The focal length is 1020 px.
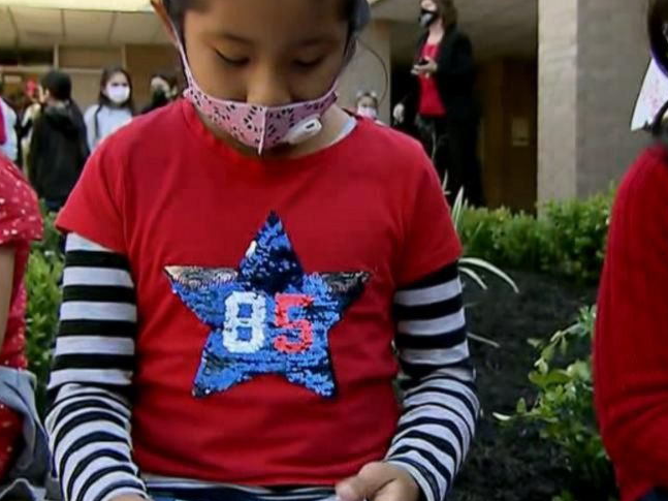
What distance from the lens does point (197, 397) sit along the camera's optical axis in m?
1.49

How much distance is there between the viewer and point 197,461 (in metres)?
1.50

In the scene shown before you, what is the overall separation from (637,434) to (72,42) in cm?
1891

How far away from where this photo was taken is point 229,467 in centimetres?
148

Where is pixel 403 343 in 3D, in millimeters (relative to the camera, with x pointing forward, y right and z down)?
(1627, 111, 149)

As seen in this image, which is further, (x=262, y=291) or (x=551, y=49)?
(x=551, y=49)

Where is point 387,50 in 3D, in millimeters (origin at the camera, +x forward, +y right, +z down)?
(13466, 714, -2662)

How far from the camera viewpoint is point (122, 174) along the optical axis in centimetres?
155

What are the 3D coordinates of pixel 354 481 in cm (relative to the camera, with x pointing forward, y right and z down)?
(135, 3, 31)

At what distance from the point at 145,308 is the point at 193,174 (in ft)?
0.71

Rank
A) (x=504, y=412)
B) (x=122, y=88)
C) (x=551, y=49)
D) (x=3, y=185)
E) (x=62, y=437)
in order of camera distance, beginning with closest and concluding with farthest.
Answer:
(x=62, y=437), (x=3, y=185), (x=504, y=412), (x=551, y=49), (x=122, y=88)

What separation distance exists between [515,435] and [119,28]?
15.3 meters

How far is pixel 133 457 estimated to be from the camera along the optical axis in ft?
5.03

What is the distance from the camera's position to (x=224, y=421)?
1483mm

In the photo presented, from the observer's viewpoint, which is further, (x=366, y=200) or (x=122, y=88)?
(x=122, y=88)

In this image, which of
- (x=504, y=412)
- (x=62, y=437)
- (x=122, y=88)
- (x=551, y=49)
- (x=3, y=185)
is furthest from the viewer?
(x=122, y=88)

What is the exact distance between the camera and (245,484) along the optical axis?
1477mm

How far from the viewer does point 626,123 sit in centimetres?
783

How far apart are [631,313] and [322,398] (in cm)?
49

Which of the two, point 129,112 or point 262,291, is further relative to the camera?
point 129,112

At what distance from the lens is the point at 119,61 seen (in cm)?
1885

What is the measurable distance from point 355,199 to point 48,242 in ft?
11.9

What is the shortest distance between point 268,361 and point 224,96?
388 millimetres
